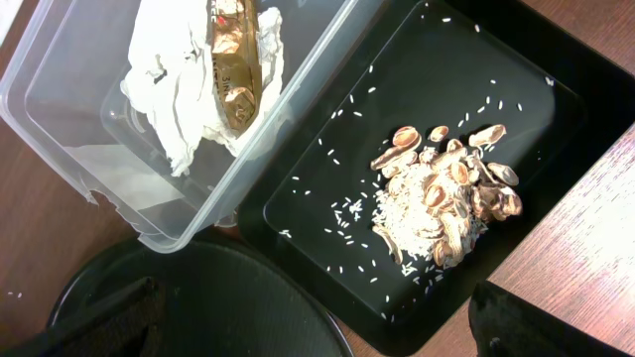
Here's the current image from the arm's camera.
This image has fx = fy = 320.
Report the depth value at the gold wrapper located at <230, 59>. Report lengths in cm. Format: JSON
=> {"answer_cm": 27}
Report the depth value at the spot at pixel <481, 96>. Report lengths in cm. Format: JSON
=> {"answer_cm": 27}
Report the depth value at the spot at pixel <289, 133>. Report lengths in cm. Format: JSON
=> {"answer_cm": 29}
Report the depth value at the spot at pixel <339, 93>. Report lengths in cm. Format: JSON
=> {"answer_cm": 29}
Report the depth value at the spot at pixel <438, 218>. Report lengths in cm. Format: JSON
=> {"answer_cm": 27}
